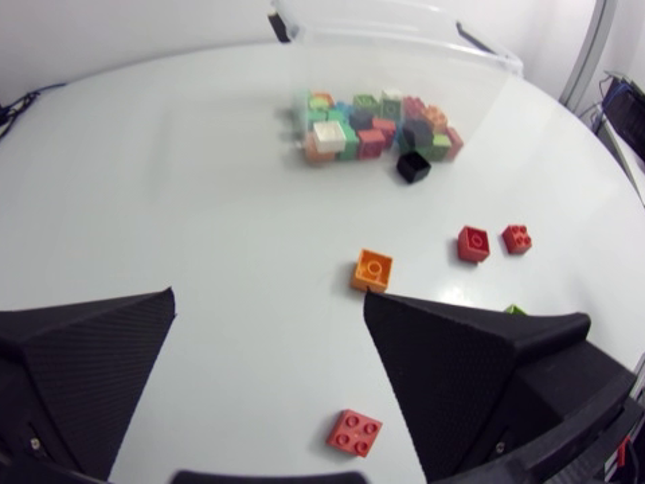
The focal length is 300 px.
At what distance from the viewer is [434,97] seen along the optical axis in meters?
0.296

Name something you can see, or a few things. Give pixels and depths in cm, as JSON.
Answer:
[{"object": "orange brick", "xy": [372, 270], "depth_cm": 28.7}]

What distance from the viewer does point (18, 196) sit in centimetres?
27.3

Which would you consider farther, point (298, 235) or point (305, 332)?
point (298, 235)

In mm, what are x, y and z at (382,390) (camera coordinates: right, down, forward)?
(55, 126, 235)

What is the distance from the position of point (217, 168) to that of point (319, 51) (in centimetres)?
18.9

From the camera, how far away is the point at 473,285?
302 mm

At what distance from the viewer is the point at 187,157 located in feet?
1.140

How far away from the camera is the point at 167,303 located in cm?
9.2

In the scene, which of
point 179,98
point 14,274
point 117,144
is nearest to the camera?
point 14,274

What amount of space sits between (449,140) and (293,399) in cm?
35.2

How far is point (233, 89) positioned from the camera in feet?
1.462

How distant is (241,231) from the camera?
0.300m

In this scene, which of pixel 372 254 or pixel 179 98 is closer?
pixel 372 254

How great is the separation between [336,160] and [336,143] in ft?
0.092

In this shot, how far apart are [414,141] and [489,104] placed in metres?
0.117

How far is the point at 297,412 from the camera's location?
217 mm

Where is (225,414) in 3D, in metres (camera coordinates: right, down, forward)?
(-0.071, 0.140, 0.206)
